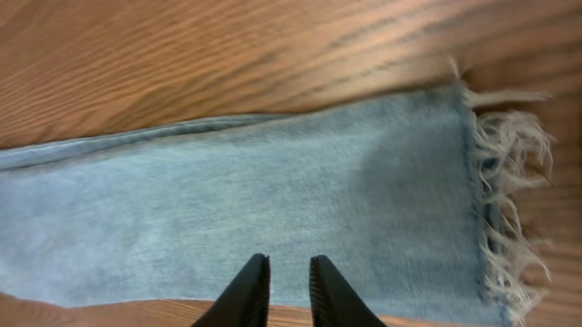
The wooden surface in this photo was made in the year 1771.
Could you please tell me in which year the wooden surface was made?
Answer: In 1771.
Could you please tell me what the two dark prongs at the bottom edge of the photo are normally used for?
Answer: They look like gripper fingers, which are normally used for grasping and picking things up.
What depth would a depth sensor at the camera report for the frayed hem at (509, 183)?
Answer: 14.2cm
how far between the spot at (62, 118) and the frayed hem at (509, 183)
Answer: 35.9cm
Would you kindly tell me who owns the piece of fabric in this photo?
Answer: I'm sorry, but I can't tell who owns the fabric from the photo.
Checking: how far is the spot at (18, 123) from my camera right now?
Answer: 32.0cm
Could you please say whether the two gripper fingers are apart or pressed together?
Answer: They are apart.
